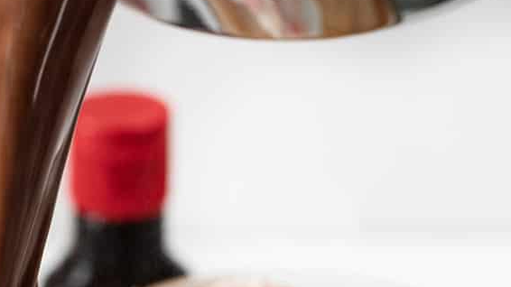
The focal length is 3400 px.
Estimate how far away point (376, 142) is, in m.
0.923
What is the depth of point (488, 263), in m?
0.917
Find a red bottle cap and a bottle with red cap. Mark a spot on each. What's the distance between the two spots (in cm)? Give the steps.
Red bottle cap: pixel (120, 156), depth ≈ 72.6 cm
Bottle with red cap: pixel (98, 272), depth ≈ 75.4 cm
Difference across the image ≈ 2.2 cm
Depth difference = 75.4 − 72.6 = 2.8 cm
Straight-line distance = √(difference across the image² + depth difference²) = √(2.2² + 2.8²) = 3.6 cm
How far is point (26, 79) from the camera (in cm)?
54.0
